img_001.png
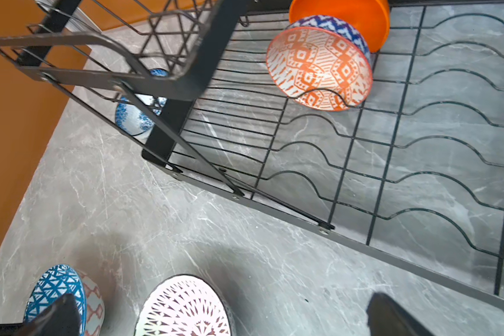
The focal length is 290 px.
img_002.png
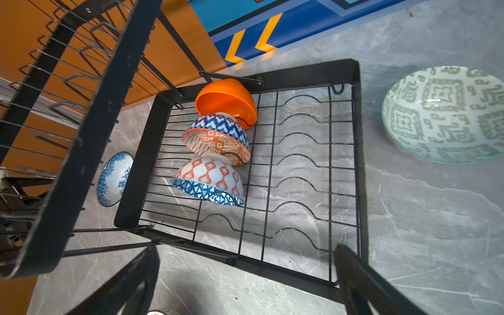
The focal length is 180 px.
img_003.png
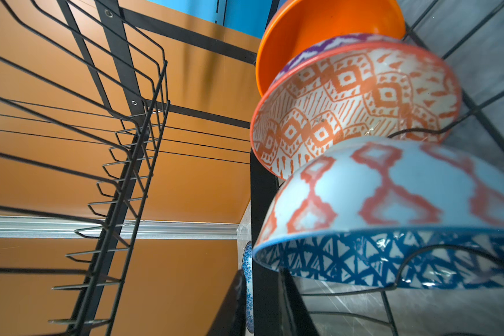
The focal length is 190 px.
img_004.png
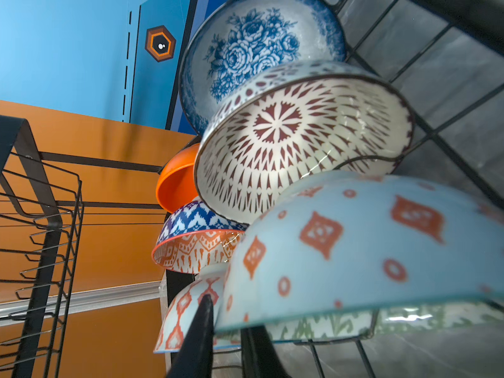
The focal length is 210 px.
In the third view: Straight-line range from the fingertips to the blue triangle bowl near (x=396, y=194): 7.1 centimetres.
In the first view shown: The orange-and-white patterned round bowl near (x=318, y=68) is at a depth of 36.7 centimetres.
